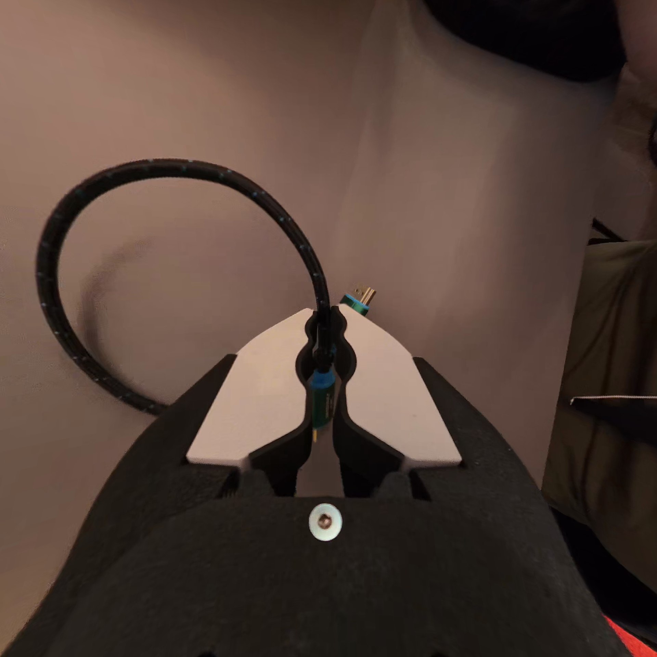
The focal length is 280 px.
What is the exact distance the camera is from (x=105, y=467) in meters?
0.155

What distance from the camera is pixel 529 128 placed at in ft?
0.658

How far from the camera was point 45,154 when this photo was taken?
0.439 feet

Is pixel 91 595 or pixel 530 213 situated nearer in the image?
pixel 91 595

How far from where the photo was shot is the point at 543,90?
20.0 centimetres

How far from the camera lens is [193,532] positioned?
4.8 centimetres

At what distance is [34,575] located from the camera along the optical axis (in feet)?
0.497

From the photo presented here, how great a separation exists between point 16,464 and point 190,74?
224 mm

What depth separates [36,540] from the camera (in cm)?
15.0

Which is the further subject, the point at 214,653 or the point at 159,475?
the point at 159,475

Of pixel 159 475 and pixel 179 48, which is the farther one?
pixel 179 48

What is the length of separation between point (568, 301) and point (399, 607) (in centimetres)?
27.5

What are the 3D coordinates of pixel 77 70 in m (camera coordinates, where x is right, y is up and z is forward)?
(-0.121, 0.125, 0.133)

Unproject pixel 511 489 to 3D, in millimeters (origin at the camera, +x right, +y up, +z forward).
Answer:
(39, -34, 58)

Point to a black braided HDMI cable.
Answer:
(64, 320)

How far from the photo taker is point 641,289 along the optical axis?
254mm

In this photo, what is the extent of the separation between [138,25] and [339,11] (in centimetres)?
10.9

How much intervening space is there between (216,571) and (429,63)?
0.855 ft
